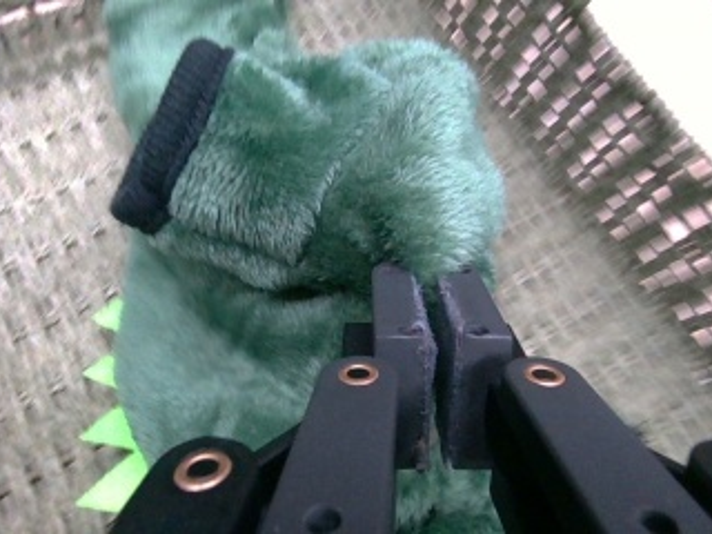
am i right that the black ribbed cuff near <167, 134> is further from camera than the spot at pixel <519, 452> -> Yes.
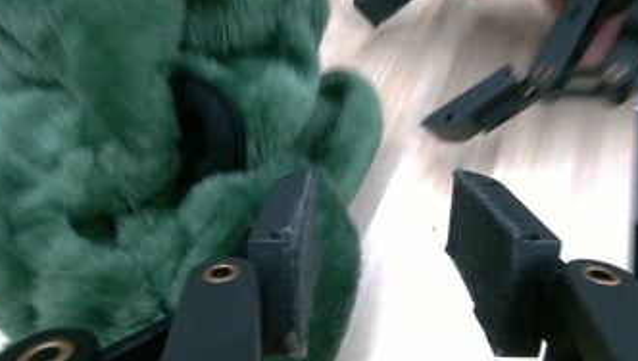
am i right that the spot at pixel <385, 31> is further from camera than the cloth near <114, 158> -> Yes.
